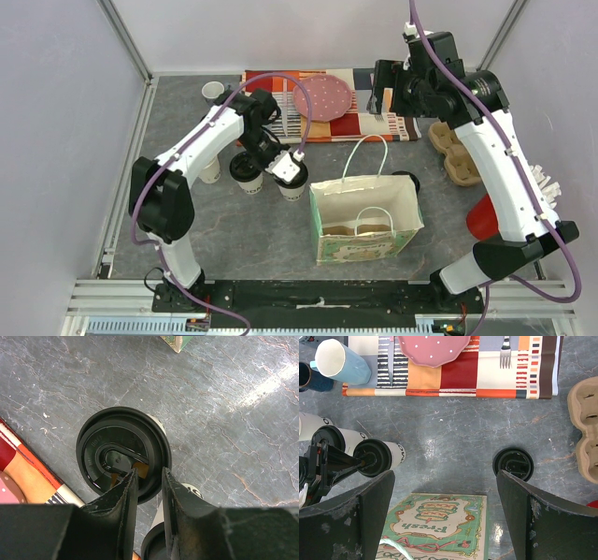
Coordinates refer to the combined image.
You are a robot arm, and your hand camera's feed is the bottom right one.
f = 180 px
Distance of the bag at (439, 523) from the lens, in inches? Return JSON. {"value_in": 13.2}
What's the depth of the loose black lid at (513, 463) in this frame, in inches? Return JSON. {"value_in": 16.1}
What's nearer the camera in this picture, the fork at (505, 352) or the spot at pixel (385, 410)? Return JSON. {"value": "fork at (505, 352)"}
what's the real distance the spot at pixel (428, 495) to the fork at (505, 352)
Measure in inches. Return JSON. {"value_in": 16.0}
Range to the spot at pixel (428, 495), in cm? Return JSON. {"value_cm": 48.7}
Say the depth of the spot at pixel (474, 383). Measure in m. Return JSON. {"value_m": 0.451}
